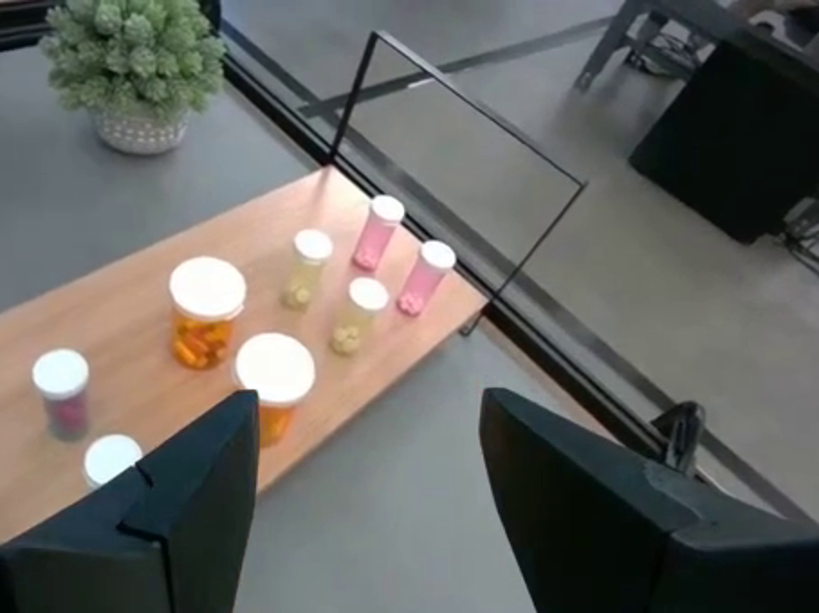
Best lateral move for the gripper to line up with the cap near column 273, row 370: left.
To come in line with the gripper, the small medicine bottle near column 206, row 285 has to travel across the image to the right.
